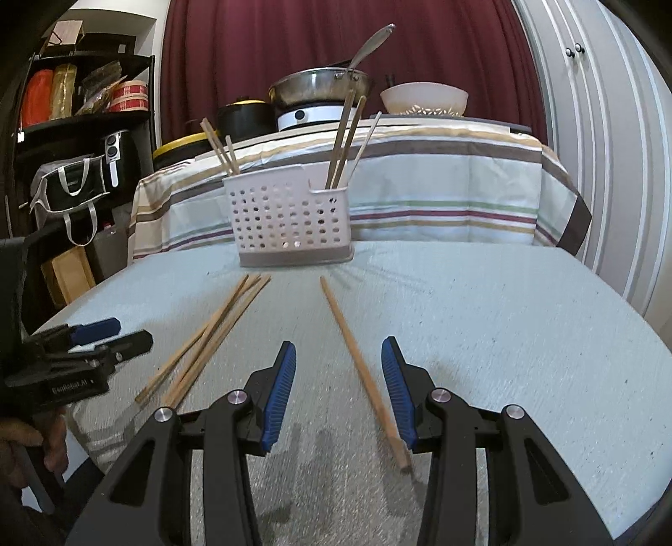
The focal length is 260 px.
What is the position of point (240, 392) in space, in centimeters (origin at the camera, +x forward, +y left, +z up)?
(7.8, 3.4, -3.7)

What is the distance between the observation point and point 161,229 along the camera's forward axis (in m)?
0.70

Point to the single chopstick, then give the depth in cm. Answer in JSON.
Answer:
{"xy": [357, 361], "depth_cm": 17.7}

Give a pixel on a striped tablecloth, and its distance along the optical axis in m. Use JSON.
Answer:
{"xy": [420, 189], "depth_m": 0.473}

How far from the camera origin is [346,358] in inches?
7.42

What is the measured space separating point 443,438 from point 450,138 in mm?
520

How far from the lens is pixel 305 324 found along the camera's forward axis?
0.23 meters

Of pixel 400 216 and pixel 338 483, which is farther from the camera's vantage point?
pixel 400 216

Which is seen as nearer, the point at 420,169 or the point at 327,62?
the point at 420,169

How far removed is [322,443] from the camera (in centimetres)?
12.5

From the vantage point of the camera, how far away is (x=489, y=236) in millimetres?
459

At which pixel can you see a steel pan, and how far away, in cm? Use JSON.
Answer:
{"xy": [319, 86], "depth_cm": 51.9}

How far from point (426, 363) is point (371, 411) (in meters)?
0.06

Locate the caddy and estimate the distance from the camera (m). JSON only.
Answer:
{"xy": [290, 223], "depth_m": 0.350}

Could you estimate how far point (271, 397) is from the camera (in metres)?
0.08

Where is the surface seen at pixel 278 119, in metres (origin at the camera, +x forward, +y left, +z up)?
(0.634, 0.176, 0.486)

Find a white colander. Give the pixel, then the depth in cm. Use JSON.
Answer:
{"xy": [424, 99], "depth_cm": 45.0}

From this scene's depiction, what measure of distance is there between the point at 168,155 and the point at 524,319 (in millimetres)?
1033

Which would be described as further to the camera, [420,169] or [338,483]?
[420,169]

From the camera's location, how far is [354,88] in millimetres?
547

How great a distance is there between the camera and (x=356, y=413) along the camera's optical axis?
0.468 ft

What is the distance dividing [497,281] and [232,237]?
0.61 m
